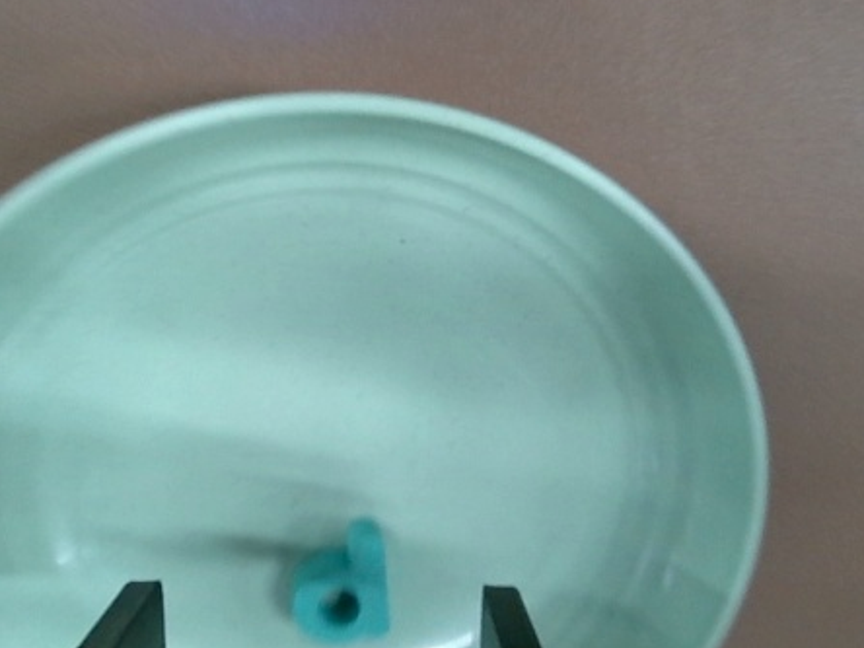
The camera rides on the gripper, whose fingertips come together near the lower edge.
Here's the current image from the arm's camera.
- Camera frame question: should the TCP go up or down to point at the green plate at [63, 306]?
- Up.
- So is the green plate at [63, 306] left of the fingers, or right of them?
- Left.
